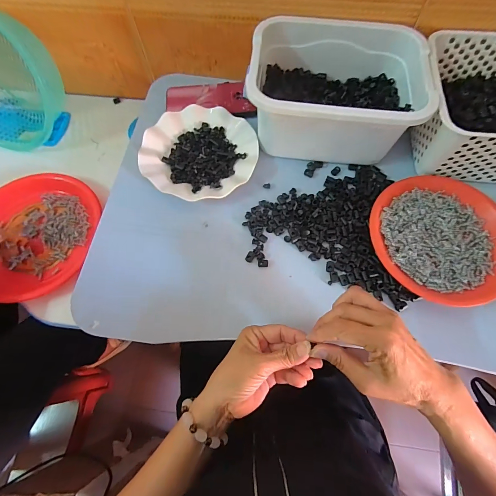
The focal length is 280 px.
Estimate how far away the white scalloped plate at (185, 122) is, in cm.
46.1
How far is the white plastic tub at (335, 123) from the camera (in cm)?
44.2
